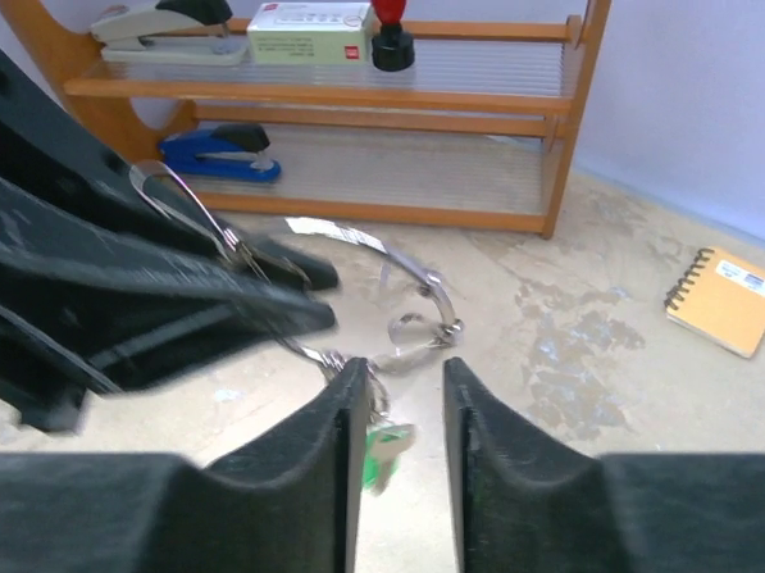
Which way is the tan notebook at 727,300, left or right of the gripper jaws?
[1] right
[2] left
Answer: 1
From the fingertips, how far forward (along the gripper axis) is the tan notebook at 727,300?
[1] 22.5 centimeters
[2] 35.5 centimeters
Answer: 1
